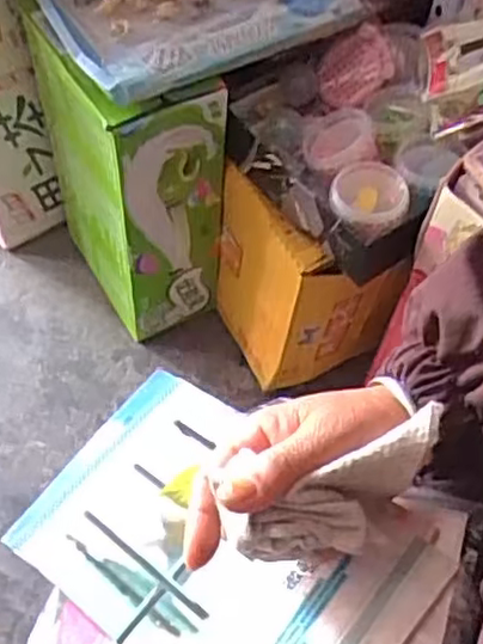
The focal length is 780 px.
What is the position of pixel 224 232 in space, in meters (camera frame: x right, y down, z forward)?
(-0.020, -0.097, 0.885)

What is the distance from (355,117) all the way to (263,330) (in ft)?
0.844

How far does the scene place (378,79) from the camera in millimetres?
791

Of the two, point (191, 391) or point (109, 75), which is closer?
point (191, 391)

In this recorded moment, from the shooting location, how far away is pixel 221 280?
3.076 feet

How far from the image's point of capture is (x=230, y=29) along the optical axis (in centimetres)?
72.8

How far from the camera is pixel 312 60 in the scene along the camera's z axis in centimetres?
79.6

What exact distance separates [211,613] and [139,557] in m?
0.051

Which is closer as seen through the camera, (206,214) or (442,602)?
(442,602)

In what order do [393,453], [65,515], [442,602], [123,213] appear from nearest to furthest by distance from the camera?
[393,453], [442,602], [65,515], [123,213]

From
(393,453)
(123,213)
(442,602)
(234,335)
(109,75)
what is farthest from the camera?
(234,335)

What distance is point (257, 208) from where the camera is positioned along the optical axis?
78.5 cm

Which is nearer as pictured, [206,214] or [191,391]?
[191,391]

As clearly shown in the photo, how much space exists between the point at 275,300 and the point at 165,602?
47.3 cm

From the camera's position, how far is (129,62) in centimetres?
68.9

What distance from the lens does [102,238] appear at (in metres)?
0.908

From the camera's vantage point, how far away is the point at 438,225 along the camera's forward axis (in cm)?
65.9

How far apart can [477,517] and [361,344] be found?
0.521 metres

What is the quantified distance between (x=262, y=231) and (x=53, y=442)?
350mm

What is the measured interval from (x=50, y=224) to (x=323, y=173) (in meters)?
0.441

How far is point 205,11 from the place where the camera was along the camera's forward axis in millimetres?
743

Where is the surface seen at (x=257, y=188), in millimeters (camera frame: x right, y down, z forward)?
(16, -129, 786)

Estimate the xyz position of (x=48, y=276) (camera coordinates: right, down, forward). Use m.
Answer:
(-0.247, -0.056, 1.005)
